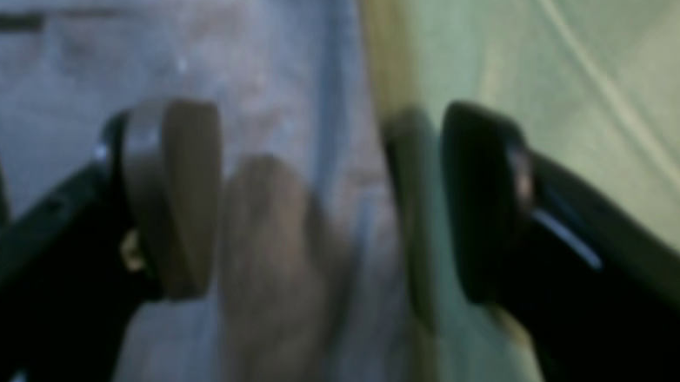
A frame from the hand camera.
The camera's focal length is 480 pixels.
Need depth of the surface at 459,209 from the camera. 95 mm
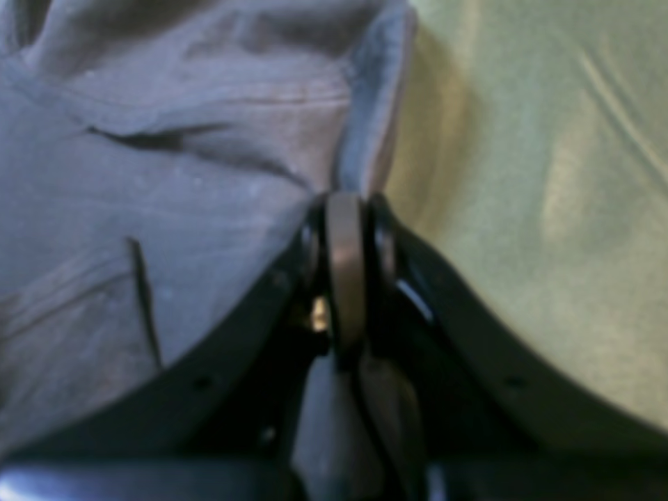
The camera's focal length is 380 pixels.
Need depth of the surface at 626,181 from the camera. 97 mm
